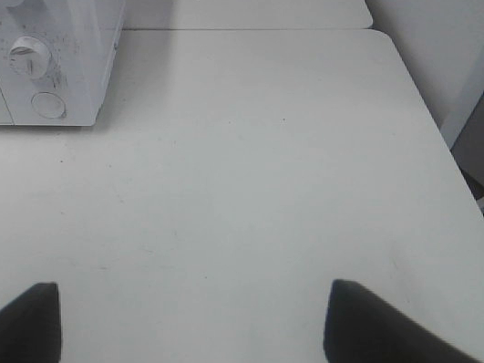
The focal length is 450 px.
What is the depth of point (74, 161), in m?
0.510
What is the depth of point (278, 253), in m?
0.420
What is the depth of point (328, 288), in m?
0.396
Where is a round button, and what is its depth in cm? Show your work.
Pixel: (47, 104)
Edges: (32, 105), (65, 105)
Apparent size = 65 - 32 = 33 px
Real size: about 3.6 cm
Depth = focal length * real size / apparent size = 450 * 3.6 / 33 = 49.1 cm
